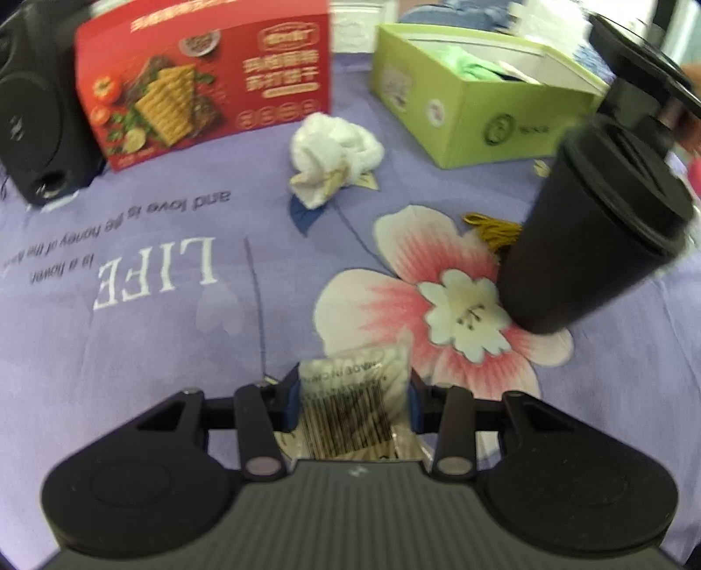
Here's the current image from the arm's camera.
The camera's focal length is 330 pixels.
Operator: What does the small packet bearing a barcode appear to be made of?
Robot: Clear plastic film
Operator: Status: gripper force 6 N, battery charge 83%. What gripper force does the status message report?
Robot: The reported gripper force is 6 N.
Operator: I'd like the distance from the camera to the purple flowered tablecloth at (x=145, y=333). In meters, please. Digits only.
Robot: 0.162
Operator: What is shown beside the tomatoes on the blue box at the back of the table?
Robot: The box is red rather than blue, and it shows crackers beside the tomatoes.
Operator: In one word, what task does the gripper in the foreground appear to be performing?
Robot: Grasping
